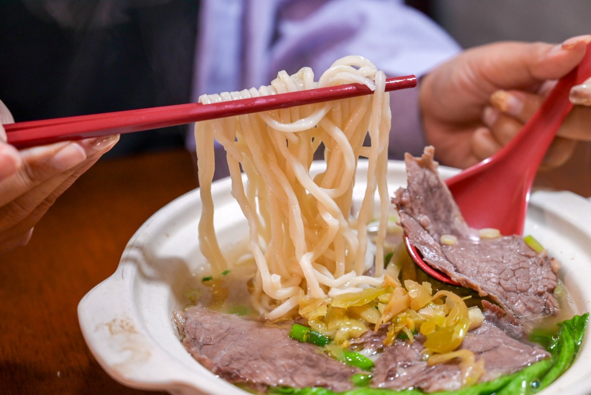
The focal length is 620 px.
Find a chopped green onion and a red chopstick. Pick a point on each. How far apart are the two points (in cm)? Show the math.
Chopped green onion: at (308, 335), depth ≈ 26.2 cm
Red chopstick: at (178, 113), depth ≈ 24.2 cm
Offset across the image ≈ 10.4 cm
Depth offset = 26.2 − 24.2 = 2.0 cm
Total distance = √(offset across the image² + depth offset²) = √(10.4² + 2.0²) = 10.6 cm
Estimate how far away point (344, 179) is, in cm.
27.7
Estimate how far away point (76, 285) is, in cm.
32.4
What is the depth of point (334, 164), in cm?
27.9
